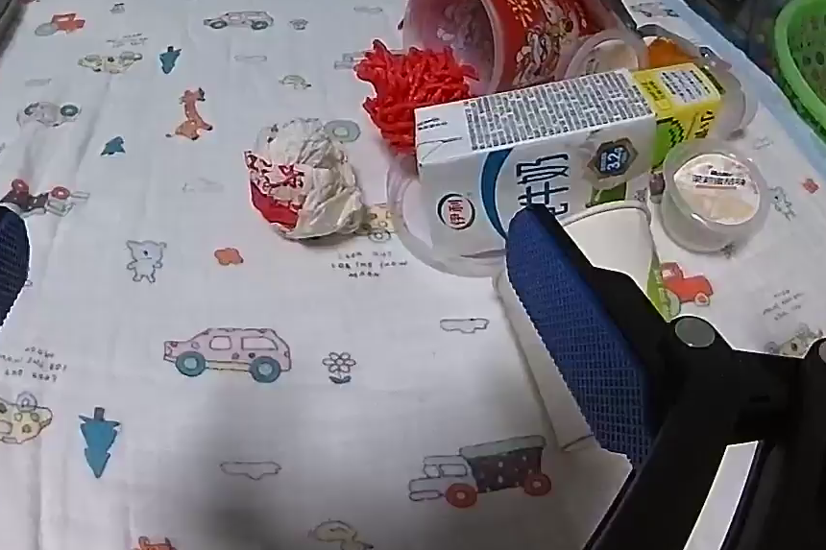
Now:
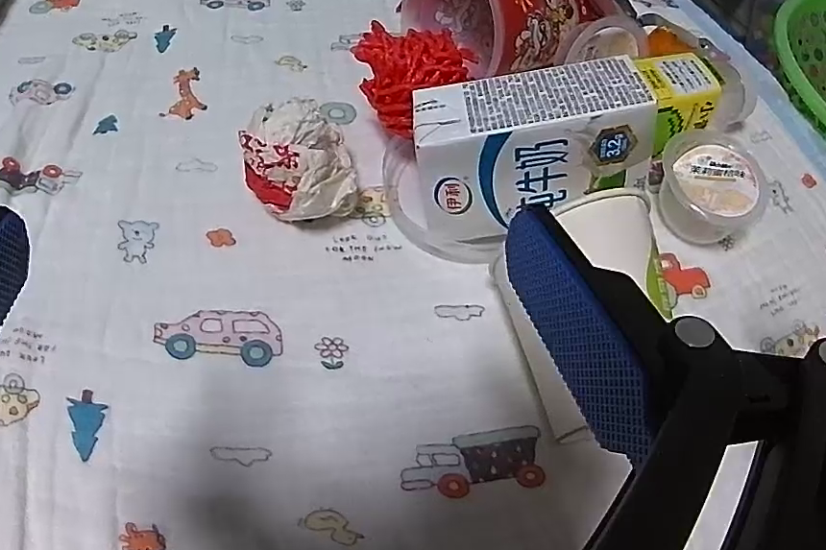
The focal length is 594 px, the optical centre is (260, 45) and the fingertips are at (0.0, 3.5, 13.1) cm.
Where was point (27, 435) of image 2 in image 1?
[40, 452]
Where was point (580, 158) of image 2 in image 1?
[581, 172]
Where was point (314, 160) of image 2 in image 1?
[319, 179]
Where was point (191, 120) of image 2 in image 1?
[197, 141]
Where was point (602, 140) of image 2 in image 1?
[602, 154]
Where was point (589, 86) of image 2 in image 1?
[588, 101]
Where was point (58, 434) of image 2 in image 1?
[70, 451]
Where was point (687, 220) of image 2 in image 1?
[688, 229]
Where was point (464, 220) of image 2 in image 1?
[467, 235]
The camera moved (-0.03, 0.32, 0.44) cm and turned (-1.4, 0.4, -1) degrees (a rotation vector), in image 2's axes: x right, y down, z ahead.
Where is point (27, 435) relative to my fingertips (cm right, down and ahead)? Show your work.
In image 1: (40, 452)
Lens distortion: too large to triangulate
Depth ≈ 18.6 cm
Right of the camera ≈ -9.3 cm
Down from the camera ≈ 15.6 cm
From the fingertips = (right, down, depth) − fingertips = (-9.3, 15.6, 18.6) − (0.0, 3.5, 13.1) = (-9.3, 12.1, 5.5) cm
Between the fingers? no
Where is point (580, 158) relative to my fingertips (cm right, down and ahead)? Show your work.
In image 1: (581, 172)
Lens distortion: too large to triangulate
Depth ≈ 21.9 cm
Right of the camera ≈ 13.4 cm
Down from the camera ≈ 4.7 cm
From the fingertips = (right, down, depth) − fingertips = (13.4, 4.7, 21.9) − (0.0, 3.5, 13.1) = (13.4, 1.2, 8.8) cm
Between the fingers? no
